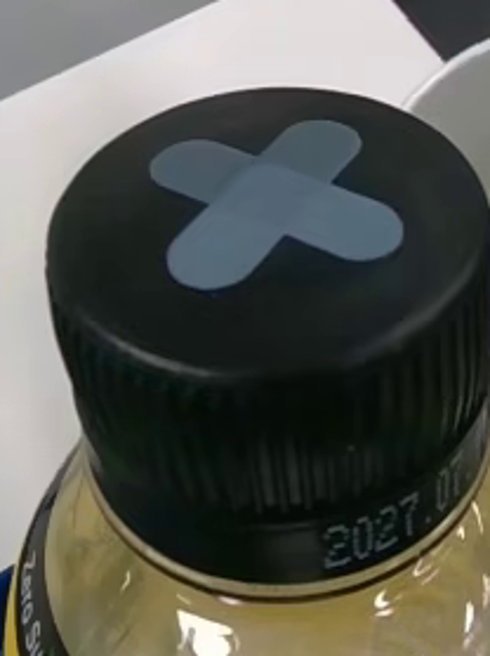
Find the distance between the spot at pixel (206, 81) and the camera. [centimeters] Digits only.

84.6

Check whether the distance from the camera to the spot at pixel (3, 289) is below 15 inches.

no

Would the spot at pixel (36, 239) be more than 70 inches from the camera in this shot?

no

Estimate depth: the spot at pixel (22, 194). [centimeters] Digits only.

82.6

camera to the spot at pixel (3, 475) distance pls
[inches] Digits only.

26.2

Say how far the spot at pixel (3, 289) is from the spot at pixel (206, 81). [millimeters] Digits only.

263

